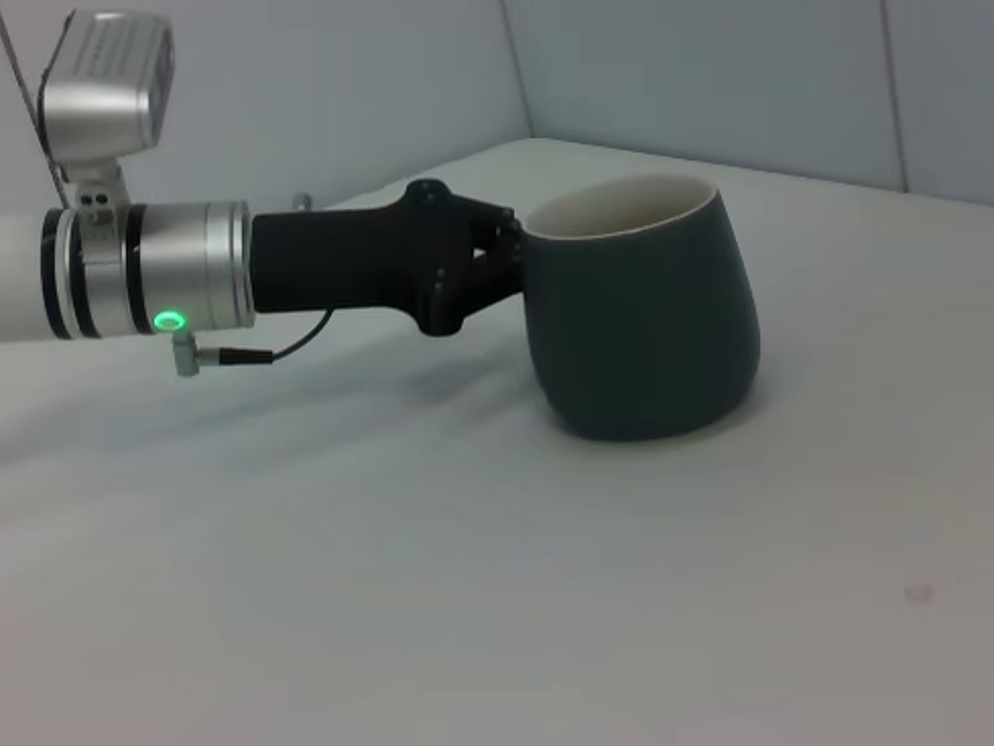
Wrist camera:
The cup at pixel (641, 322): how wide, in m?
Roughly 0.092 m.
